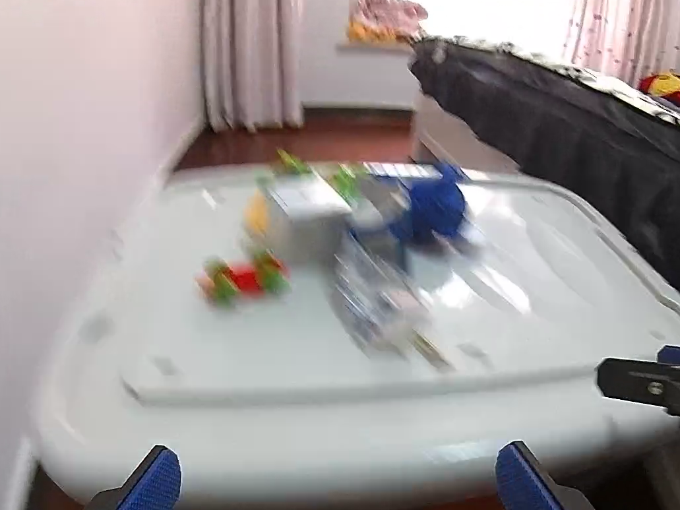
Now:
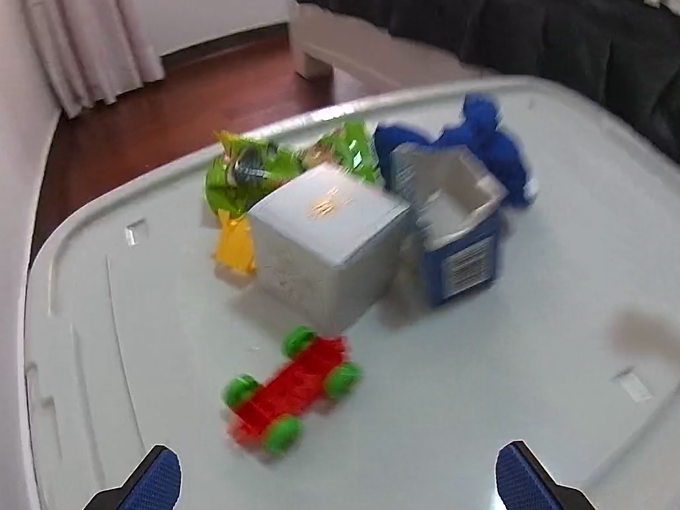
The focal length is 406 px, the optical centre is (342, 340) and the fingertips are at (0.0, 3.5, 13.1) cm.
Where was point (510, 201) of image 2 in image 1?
[446, 233]
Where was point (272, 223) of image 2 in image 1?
[272, 194]
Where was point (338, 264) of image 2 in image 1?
[292, 220]
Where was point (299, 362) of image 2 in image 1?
[254, 266]
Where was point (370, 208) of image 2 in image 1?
[330, 202]
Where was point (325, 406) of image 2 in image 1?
[255, 292]
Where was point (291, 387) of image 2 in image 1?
[241, 273]
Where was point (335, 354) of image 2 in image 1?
[275, 268]
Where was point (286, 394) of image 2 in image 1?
[237, 275]
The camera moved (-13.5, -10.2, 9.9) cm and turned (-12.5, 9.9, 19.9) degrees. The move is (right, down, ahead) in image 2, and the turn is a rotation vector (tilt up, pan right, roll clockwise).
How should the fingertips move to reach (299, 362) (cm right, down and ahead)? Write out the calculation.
Same point in image 1: (254, 266)
Lens distortion: small
With the camera's turn undone = (254, 266) rotated by (12.5, -9.9, -19.9) degrees = (131, 216)
Parallax in x = 131 - 299 = -168 px
Pixels from centre = 131 - 342 = -211 px
Depth = (focal length · move right - pixels from centre · move ahead) / parallax = (406 · (-13.5) - (-211) · 9.9) / (-168) = (-5481 - (-2088.9)) / (-168) = -3392.1 / (-168) = 20.2 cm
Right of the camera = (x - centre x) · depth / focal length = (299 - 342) · 20.2 / 406 = -2.1 cm
Down from the camera = (y - centre y) · depth / focal length = (362 - 340) · 20.2 / 406 = 1.1 cm
From the fingertips = (right, down, depth) - fingertips = (-2.1, 1.1, 20.2) - (0.0, 3.5, 13.1) = (-2.1, -2.4, 7.1) cm
Between the fingers? no
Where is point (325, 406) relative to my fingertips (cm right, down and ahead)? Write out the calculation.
Same point in image 1: (255, 292)
Lens distortion: small
With the camera's turn undone = (255, 292) rotated by (12.5, -9.9, -19.9) degrees = (145, 244)
Parallax in x = 145 - 325 = -180 px
Pixels from centre = 145 - 342 = -197 px
Depth = (focal length · move right - pixels from centre · move ahead) / parallax = (406 · (-13.5) - (-197) · 9.9) / (-180) = (-5481 - (-1950.3)) / (-180) = -3530.7 / (-180) = 19.6 cm
Right of the camera = (x - centre x) · depth / focal length = (325 - 342) · 19.6 / 406 = -0.8 cm
Down from the camera = (y - centre y) · depth / focal length = (406 - 340) · 19.6 / 406 = 3.2 cm
From the fingertips = (right, down, depth) - fingertips = (-0.8, 3.2, 19.6) - (0.0, 3.5, 13.1) = (-0.8, -0.3, 6.5) cm
Between the fingers? no
